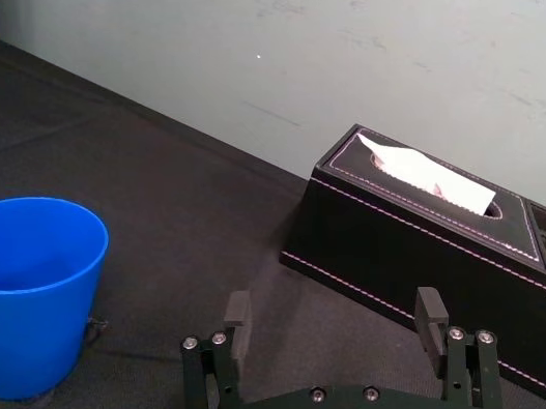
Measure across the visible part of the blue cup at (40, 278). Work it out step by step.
Real span ≈ 9.5 cm
Opposite edges: (40, 198), (40, 393)
Span in pixels = 393 − 198 = 195 px
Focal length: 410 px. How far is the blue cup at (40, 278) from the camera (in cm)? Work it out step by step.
Depth = focal length × real span ÷ span in pixels = 410 × 9.5 ÷ 195 = 20.0 cm
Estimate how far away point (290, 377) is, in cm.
25.2
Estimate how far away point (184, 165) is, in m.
0.42
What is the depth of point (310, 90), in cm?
70.9
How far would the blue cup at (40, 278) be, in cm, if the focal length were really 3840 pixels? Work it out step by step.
Depth = focal length × real span ÷ span in pixels = 3840 × 9.5 ÷ 195 = 187.1 cm
